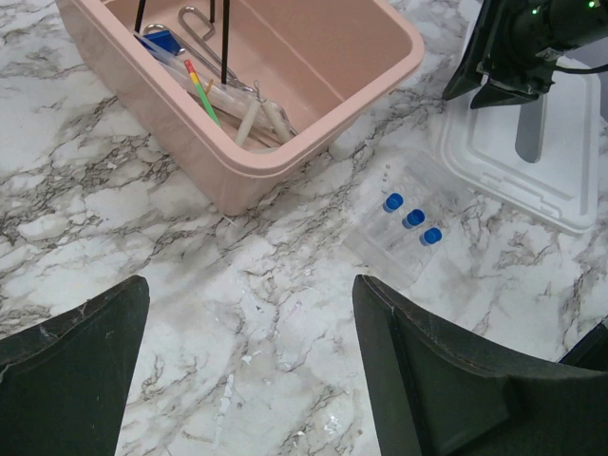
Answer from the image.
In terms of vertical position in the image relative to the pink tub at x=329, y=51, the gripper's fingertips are further down.
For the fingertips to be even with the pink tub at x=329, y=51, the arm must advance 32 cm.
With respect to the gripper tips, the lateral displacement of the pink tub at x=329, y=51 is 7 cm to the right.
